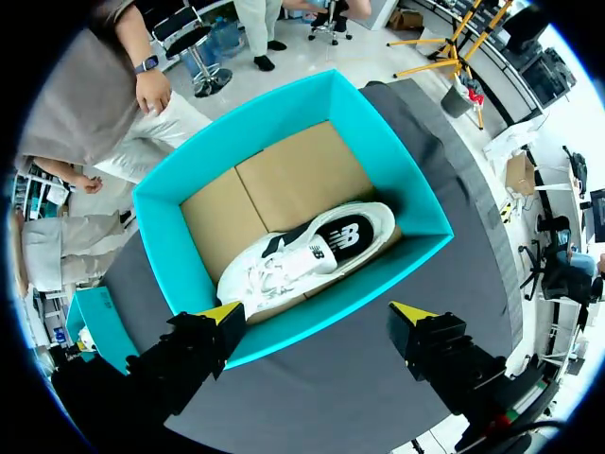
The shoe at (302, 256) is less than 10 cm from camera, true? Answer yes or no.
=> No
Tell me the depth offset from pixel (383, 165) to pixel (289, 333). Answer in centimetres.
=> -6.7
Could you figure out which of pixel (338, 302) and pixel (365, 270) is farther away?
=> pixel (365, 270)
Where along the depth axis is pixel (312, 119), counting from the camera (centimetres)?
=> 33.4
